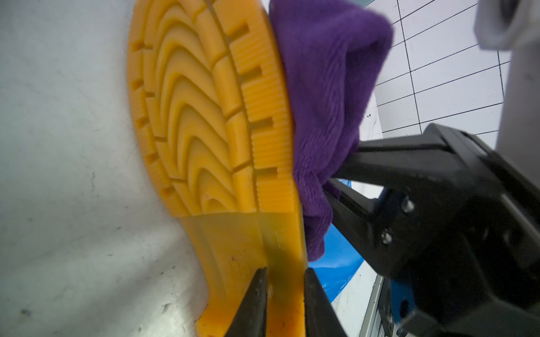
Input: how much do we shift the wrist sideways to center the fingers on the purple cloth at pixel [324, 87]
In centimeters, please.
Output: Right 1.5 centimeters
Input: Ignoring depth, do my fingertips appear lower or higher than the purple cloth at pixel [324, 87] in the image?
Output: Lower
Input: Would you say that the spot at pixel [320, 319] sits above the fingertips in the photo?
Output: No
